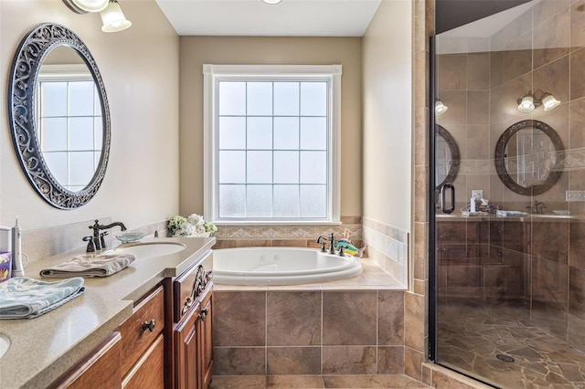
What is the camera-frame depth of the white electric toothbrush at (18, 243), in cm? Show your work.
Opposite edges: (17, 217), (16, 276)
Real size parallel to the image plane ≈ 19.9 cm
Size in pixels = √((17 − 16)² + (276 − 217)²) = 59 px
Focal length ≈ 320 px
Distance = focal length × real size ÷ size in pixels = 320 × 19.9 ÷ 59 = 107.9 cm
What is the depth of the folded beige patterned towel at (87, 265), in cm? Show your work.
Opposite edges: (42, 269), (129, 266)
Real size parallel to the image plane ≈ 28.7 cm
Size in pixels = √((129 − 42)² + (269 − 266)²) = 87 px
Distance = focal length × real size ÷ size in pixels = 320 × 28.7 ÷ 87 = 105.6 cm
